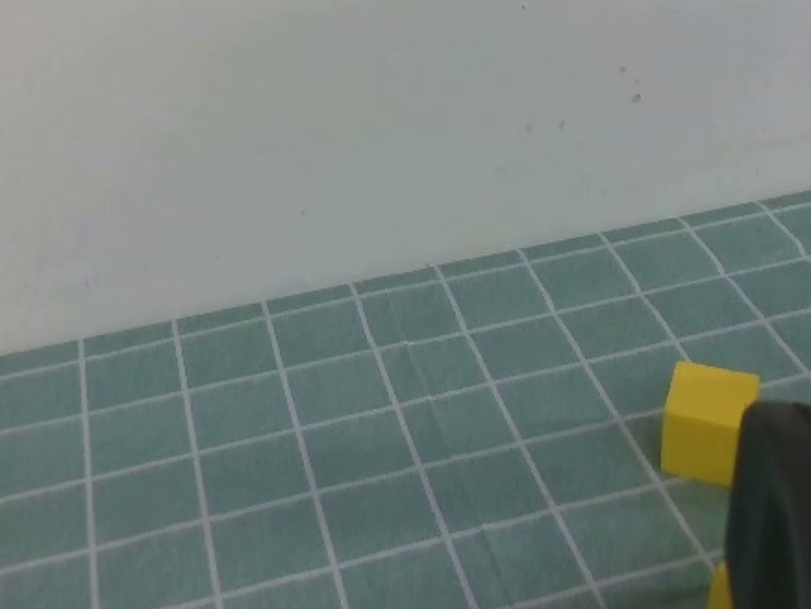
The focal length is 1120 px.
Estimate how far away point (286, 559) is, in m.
0.51
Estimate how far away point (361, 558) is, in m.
0.51
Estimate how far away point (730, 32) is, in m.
0.67
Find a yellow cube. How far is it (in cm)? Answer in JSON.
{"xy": [708, 402], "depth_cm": 52.2}
